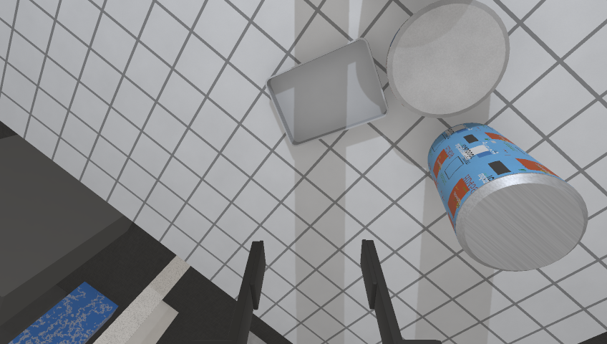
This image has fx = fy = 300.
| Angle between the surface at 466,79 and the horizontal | 0 degrees |
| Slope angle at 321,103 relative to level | 0 degrees |
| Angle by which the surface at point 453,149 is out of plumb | 0 degrees |
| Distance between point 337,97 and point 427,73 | 3.3 inches |
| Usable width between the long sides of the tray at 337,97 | 2.7 inches |
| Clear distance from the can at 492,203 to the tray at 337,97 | 2.0 inches |
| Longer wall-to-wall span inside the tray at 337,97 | 3.8 inches |
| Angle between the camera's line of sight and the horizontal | 64 degrees |
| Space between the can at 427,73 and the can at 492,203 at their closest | 0.6 inches |
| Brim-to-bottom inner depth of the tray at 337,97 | 0.4 inches |
